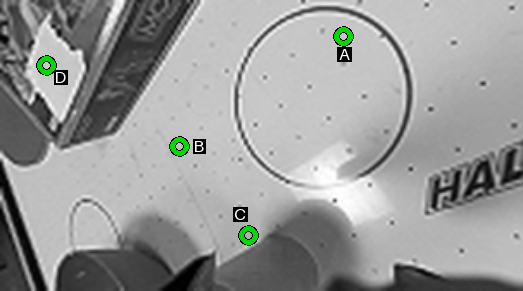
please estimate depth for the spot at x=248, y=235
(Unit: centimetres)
24.2
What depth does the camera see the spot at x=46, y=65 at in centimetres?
24.8
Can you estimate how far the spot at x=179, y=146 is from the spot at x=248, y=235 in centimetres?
10.6
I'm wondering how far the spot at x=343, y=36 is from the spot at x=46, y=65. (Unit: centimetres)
24.9
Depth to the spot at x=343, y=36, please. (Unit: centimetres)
17.9
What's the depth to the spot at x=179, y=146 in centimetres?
27.3
